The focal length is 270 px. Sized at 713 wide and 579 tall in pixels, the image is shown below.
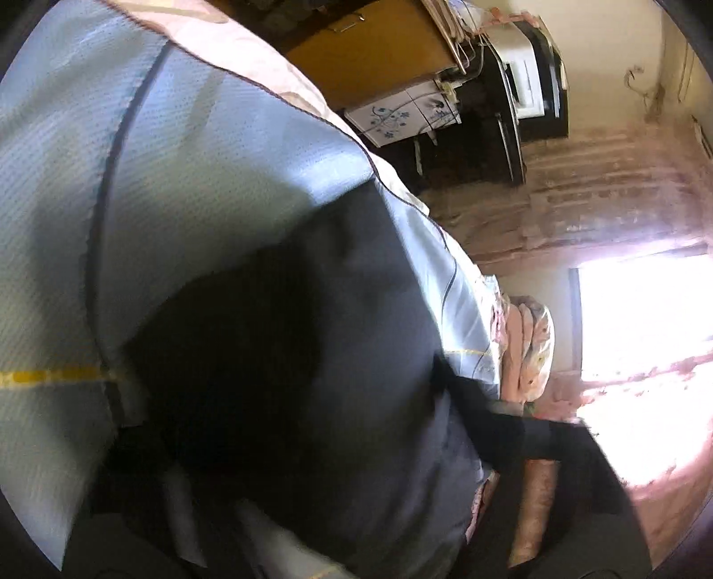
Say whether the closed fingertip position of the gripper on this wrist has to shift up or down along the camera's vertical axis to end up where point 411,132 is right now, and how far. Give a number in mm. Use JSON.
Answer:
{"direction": "up", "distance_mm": 736}

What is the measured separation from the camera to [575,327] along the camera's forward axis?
1.132m

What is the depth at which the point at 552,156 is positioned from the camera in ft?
4.033

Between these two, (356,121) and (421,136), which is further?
(421,136)

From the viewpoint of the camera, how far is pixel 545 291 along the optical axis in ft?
4.152

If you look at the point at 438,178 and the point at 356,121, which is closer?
the point at 356,121

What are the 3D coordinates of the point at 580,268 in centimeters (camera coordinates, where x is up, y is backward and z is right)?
(8.8, -118.3, 128.2)

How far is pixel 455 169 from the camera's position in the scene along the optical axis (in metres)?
1.408

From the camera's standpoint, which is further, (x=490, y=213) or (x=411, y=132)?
(x=490, y=213)

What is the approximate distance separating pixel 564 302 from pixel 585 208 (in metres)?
0.531

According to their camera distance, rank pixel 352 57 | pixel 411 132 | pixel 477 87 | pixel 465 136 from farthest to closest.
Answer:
pixel 465 136 > pixel 411 132 > pixel 477 87 > pixel 352 57

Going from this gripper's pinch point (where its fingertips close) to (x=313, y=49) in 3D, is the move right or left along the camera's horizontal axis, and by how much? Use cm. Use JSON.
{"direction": "left", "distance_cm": 14.6}

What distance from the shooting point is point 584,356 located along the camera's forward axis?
3.509 ft

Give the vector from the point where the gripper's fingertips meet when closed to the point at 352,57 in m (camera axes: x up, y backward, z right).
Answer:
(0.783, -0.546, -0.014)

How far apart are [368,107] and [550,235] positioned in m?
1.082

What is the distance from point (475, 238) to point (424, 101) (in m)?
0.796

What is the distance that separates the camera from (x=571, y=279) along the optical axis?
1.188 meters

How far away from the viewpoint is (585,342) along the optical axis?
1.086 metres

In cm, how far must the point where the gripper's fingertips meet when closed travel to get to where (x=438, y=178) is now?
159.2

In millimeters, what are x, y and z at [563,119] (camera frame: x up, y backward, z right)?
(980, -1052, 1231)

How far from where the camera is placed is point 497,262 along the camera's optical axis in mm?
1373

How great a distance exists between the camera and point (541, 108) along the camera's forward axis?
2.633 ft

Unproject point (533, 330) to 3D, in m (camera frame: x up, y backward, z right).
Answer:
(-0.202, -0.987, 0.753)

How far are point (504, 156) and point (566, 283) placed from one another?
2.578ft

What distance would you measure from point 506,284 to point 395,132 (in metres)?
1.013

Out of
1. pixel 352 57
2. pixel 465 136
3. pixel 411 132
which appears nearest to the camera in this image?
pixel 352 57

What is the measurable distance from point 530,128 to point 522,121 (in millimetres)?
87
